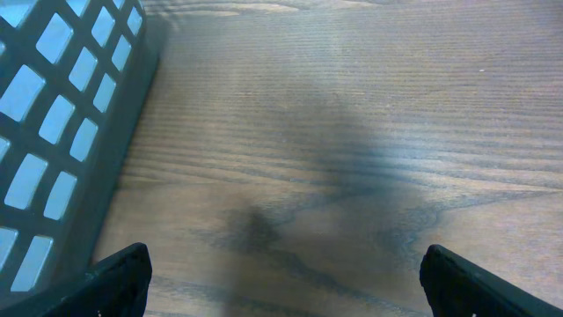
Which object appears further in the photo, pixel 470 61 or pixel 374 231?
pixel 470 61

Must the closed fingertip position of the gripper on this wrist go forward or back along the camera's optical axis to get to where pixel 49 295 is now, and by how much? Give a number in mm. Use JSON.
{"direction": "back", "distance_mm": 31}

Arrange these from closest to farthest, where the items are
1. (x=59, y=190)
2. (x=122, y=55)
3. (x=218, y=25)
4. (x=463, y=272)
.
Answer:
(x=463, y=272) < (x=59, y=190) < (x=122, y=55) < (x=218, y=25)

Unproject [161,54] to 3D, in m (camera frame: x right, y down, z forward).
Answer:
(-0.114, -0.098, 0.265)

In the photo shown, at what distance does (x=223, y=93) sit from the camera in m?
0.235

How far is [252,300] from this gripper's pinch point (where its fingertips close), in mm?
87

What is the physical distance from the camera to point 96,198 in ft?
0.619

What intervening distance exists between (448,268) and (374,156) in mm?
121

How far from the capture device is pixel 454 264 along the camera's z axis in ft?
0.252

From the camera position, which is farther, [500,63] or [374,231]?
[500,63]

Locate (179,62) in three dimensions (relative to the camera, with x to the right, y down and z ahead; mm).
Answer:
(-94, -88, 258)

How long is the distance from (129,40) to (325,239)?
0.199 metres

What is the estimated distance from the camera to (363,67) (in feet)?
0.748

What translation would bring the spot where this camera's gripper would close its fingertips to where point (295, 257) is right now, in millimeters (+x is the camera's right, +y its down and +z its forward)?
(8, 26, 78)

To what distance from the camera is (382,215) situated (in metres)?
0.177

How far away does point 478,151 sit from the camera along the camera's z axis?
18.6 cm

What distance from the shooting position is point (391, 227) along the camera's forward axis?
17.3 centimetres

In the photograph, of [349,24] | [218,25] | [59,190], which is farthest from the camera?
[218,25]

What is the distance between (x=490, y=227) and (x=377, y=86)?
4.71 inches

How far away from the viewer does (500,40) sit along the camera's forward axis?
22.3 centimetres

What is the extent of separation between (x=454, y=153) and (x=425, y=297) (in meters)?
0.093

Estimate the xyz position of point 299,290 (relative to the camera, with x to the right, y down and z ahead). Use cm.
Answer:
(0.9, 7.6, 16.5)

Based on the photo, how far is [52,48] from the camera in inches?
5.71

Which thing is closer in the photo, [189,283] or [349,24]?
[189,283]

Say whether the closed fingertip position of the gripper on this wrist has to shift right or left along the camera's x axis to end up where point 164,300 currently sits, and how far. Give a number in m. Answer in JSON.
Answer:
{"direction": "left", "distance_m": 0.071}

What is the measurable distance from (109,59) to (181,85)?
6.3 cm

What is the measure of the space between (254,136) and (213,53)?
99mm
